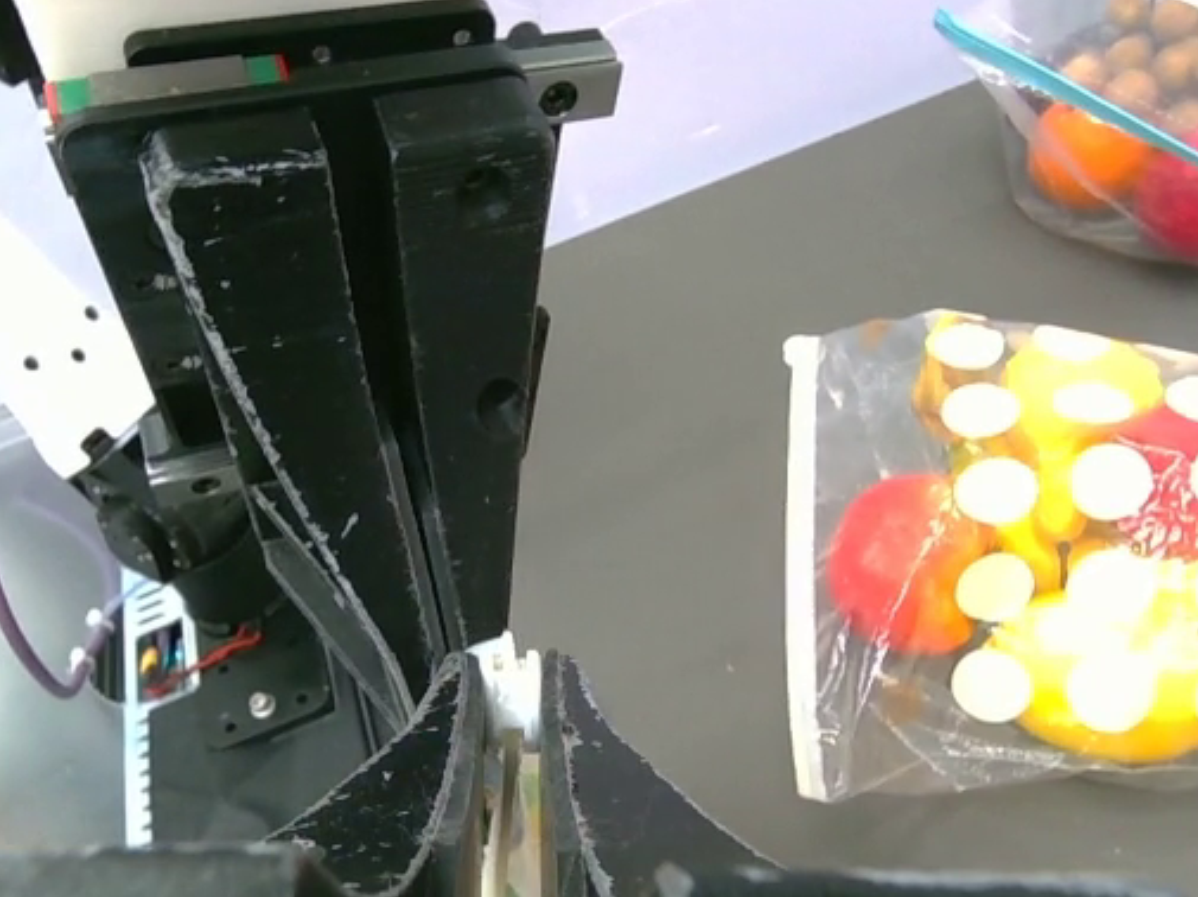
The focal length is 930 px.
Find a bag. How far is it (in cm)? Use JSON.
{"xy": [1044, 518], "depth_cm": 36.2}
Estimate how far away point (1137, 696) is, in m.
0.341
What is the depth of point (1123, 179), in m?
0.530
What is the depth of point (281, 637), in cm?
51.4
